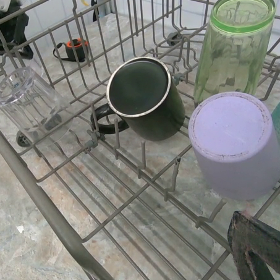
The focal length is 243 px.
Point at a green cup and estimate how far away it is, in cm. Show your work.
Position in the image: (230, 44)
Endpoints: (203, 44), (264, 58)
Span in pixels = sqrt((264 - 203)**2 + (58 - 44)**2) = 63 px
Physical span ~ 7.0 cm
Depth = focal length * physical span / span in pixels = 243 * 7.0 / 63 = 27.0 cm
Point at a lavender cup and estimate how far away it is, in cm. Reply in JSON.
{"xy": [233, 143], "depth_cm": 18.4}
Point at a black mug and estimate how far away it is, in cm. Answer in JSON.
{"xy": [143, 101], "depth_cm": 28.0}
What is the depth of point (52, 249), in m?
0.303
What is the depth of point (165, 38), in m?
0.593
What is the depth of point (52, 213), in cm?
11.2
